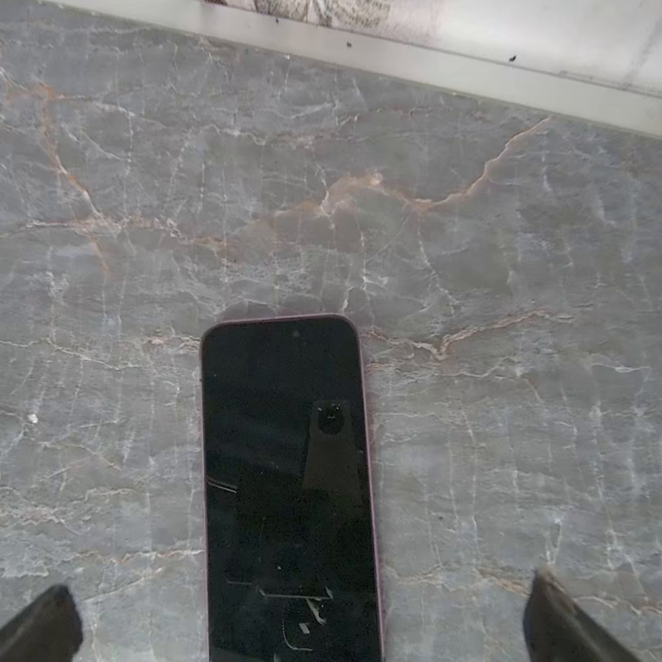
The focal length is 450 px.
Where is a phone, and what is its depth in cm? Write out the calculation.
Pixel: (291, 556)
Endpoints: (206, 513), (371, 507)
Apparent size = √((371 - 206)² + (513 - 507)²) = 165 px
Physical size ≈ 6.9 cm
Distance = focal length · physical size / apparent size = 450 · 6.9 / 165 = 18.8 cm
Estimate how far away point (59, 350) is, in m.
0.211
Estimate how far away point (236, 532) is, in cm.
18.6
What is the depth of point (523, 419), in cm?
19.5
